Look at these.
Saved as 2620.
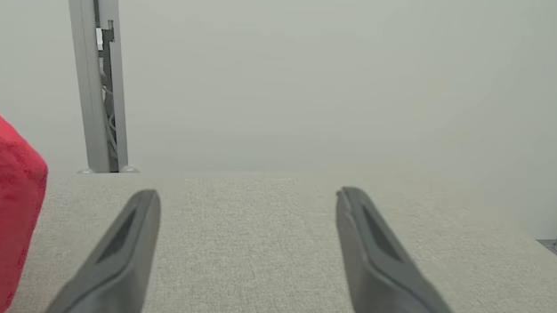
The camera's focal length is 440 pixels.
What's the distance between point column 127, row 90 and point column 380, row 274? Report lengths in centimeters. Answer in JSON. {"result_cm": 73.2}
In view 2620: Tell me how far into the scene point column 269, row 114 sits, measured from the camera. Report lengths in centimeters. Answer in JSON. {"result_cm": 80.6}
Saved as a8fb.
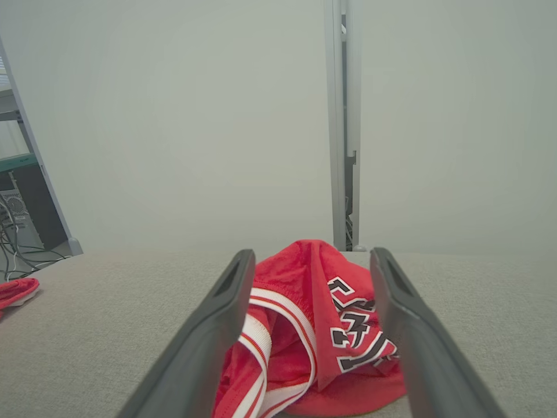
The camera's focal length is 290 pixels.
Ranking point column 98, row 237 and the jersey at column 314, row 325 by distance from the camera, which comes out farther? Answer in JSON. {"result": "point column 98, row 237"}
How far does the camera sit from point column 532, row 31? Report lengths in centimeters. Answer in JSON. {"result_cm": 52.2}
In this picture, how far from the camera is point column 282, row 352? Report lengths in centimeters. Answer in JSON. {"result_cm": 23.2}
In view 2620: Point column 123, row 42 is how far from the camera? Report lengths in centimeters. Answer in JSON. {"result_cm": 71.2}
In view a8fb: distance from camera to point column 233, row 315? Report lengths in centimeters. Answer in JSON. {"result_cm": 8.3}
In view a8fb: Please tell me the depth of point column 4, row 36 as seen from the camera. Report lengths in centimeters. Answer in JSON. {"result_cm": 91.3}
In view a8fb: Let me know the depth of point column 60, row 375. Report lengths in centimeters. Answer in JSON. {"result_cm": 28.3}
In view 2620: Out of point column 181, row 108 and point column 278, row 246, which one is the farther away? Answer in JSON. {"result": "point column 181, row 108"}
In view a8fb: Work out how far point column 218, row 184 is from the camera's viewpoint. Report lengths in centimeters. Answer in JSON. {"result_cm": 85.0}
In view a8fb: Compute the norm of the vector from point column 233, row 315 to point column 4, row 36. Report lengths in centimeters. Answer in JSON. {"result_cm": 126.5}
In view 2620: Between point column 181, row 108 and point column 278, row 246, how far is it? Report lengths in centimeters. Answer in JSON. {"result_cm": 46.3}
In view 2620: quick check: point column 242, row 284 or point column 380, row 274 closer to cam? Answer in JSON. {"result": "point column 380, row 274"}
